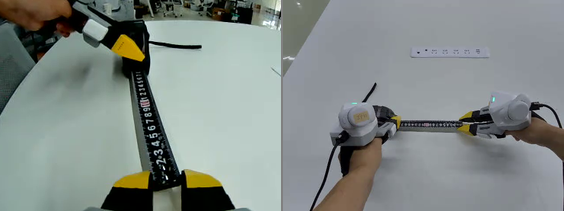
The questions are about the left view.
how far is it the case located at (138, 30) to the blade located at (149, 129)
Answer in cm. About 15.6 centimeters
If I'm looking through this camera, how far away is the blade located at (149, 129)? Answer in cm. About 16.4 centimeters
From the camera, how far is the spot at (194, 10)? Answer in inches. About 172.6 inches
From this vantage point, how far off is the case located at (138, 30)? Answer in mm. About 232 millimeters
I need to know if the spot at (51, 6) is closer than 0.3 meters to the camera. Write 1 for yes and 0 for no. 1
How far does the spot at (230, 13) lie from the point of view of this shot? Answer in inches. About 139.3 inches
